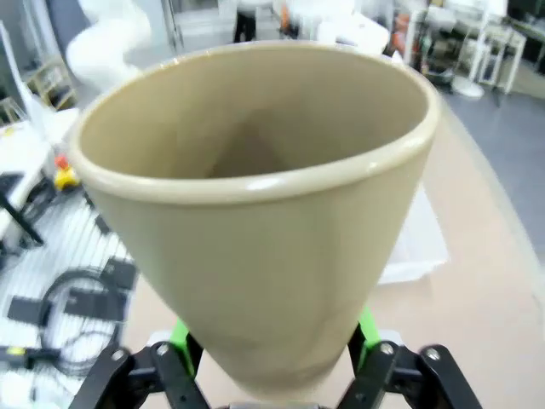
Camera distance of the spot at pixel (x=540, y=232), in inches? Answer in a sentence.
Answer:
The spot at pixel (x=540, y=232) has a depth from the camera of 54.5 in.
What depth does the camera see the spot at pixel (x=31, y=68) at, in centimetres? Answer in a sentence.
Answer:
The spot at pixel (x=31, y=68) lies at roughly 221.8 cm from the camera.
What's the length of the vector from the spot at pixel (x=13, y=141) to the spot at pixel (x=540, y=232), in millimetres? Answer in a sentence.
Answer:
Measured in 3D, the distance from the spot at pixel (x=13, y=141) to the spot at pixel (x=540, y=232) is 2720 mm.
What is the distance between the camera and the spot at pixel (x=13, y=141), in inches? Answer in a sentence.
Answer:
The estimated depth of the spot at pixel (x=13, y=141) from the camera is 34.1 in.
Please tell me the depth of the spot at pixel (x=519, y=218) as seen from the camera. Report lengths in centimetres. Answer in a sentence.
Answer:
The spot at pixel (x=519, y=218) sits 146.4 cm from the camera.
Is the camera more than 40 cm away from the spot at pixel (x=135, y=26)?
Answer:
Yes.
